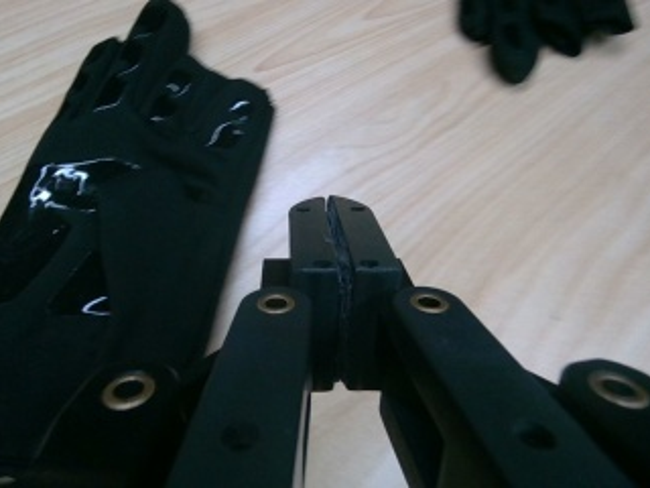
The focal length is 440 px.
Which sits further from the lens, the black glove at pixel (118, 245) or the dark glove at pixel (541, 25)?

dark glove

